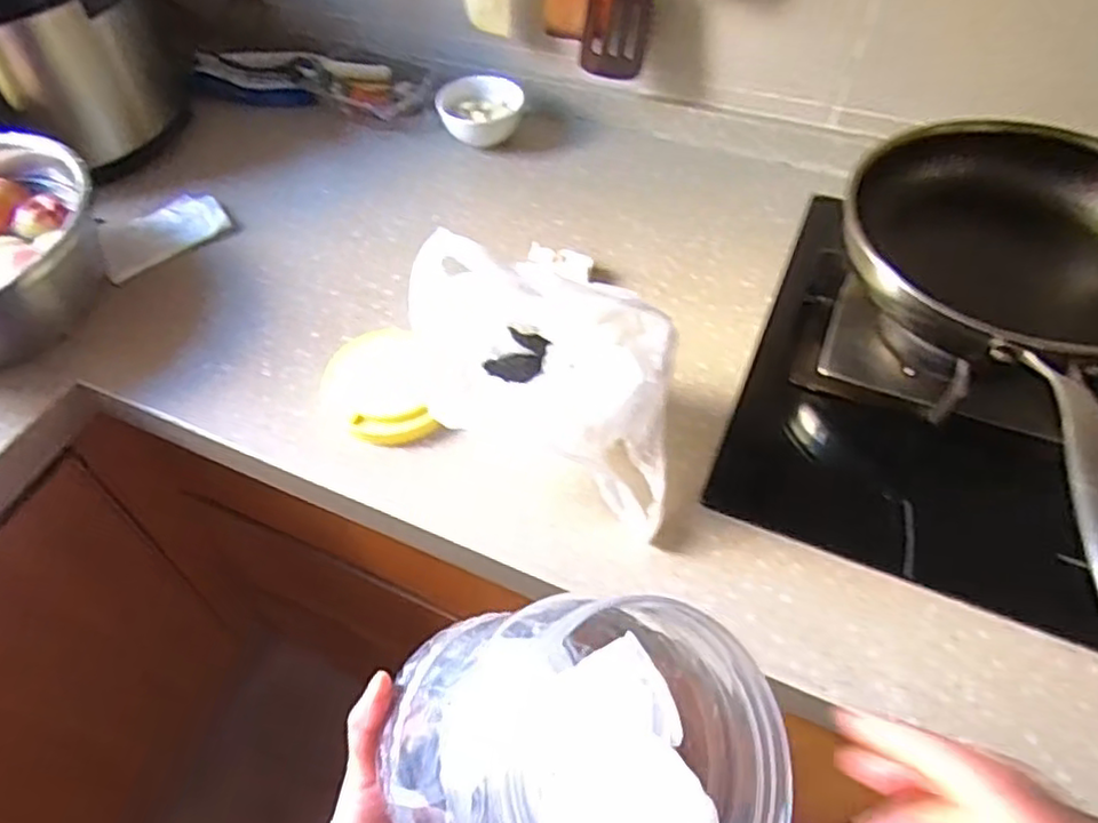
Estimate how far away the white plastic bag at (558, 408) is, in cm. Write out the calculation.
Edges: (437, 228), (648, 543)
Physical size ≈ 29.6 cm
Size in the image = √((648 − 437)² + (543 − 228)²) = 379 px
Focal length ≈ 740 px
Depth = focal length × physical size ÷ size in the image = 740 × 29.6 ÷ 379 = 57.8 cm
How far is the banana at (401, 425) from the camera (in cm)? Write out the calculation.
Edges: (349, 433), (440, 423)
Physical size ≈ 7.9 cm
Size in the image = √((440 − 349)² + (433 − 423)²) = 92 px
Depth = focal length × physical size ÷ size in the image = 740 × 7.9 ÷ 92 = 63.5 cm
